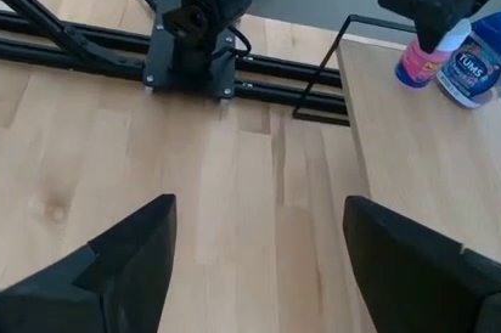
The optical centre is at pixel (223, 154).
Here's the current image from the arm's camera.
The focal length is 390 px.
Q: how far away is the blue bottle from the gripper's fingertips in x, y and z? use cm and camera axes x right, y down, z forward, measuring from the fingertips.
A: [26.0, -10.9, 27.7]
